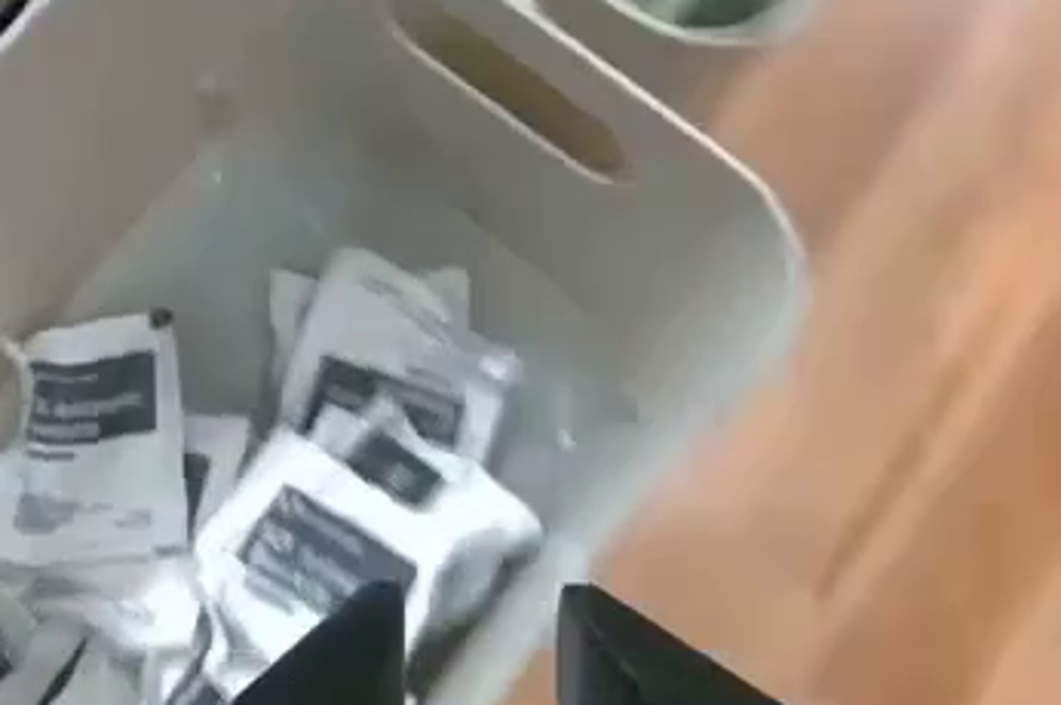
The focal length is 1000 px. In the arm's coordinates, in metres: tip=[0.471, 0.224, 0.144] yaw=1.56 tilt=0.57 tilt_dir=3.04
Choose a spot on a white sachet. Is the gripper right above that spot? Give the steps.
White sachet: pixel (96, 510)
Going straight down, the gripper lands at: (421, 671)
Error right in the picture: about -0.071 m
Error up in the picture: about 0.034 m
Picture right, in the arm's axes = (cos(yaw), sin(yaw)) = (cos(1.56), sin(1.56)) = (0.011, 1.000)
Picture up, in the arm's axes = (-sin(yaw), cos(yaw)) = (-1.000, 0.011)
Move = error right * picture right + error up * picture up = -0.071 * (0.011, 1.000) + 0.034 * (-1.000, 0.011) = (-0.035, -0.071) m
Target = tip + move = (0.471, 0.224) + (-0.035, -0.071) = (0.436, 0.153) m
Length of the move = sqrt((-0.035)^2 + (-0.071)^2) = 0.079 m
Lined up (within 0.02 m)? 0.079 >= 0.02, so no
